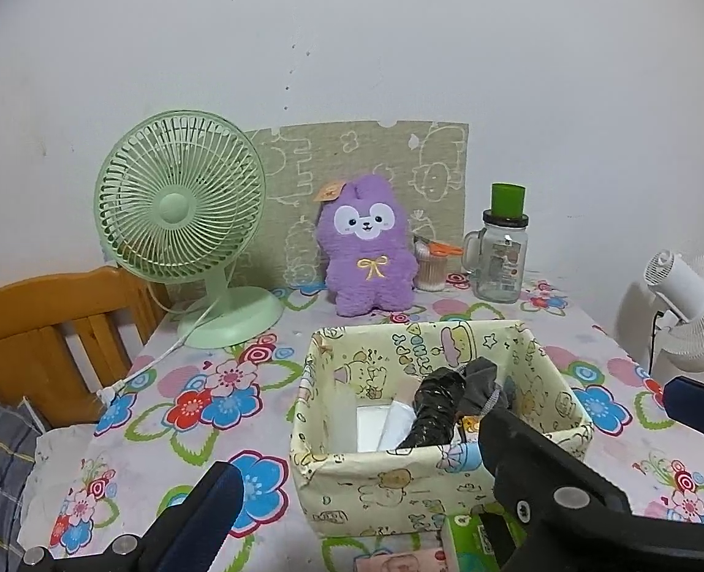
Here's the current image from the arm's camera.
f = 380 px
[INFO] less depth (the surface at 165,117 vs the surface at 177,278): The surface at 165,117.
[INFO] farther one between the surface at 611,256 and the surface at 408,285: The surface at 611,256.
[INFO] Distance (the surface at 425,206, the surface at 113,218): 0.50 meters.
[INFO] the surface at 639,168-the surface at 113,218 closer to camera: The surface at 113,218.
